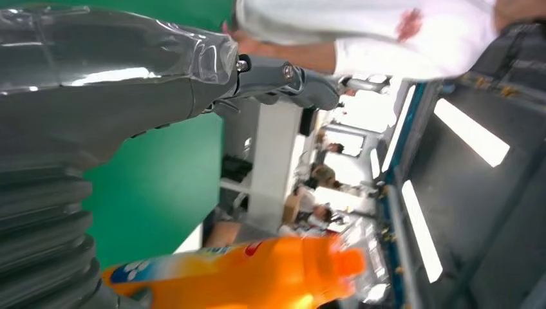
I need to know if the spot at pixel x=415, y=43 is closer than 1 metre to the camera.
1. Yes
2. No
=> 1
